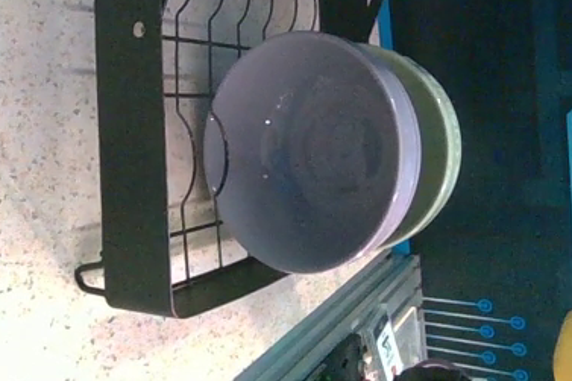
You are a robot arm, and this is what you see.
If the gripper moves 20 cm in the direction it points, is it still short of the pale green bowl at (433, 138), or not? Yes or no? Yes
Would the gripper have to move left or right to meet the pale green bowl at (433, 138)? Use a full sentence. The pale green bowl at (433, 138) is positioned to the gripper's right.
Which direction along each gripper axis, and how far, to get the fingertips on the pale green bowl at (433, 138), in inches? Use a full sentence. The hand-frame displacement from the fingertips to the pale green bowl at (433, 138) is 4.6 in right, 4.6 in down and 11.1 in forward.
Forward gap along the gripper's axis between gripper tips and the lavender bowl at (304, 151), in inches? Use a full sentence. The remaining forward travel before the fingers are even with the lavender bowl at (304, 151) is 12.1 in.
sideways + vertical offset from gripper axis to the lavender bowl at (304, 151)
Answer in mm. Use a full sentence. To line the gripper up with the lavender bowl at (304, 151) in its own frame, it should move 32 mm right and 141 mm down.
